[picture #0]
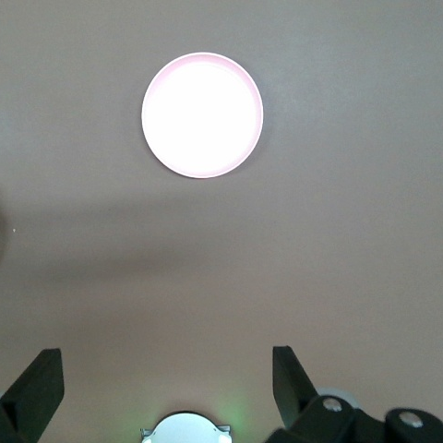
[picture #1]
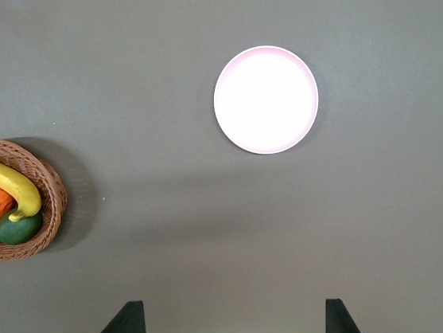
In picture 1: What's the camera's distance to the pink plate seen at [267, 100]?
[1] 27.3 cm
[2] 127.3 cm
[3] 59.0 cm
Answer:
[3]
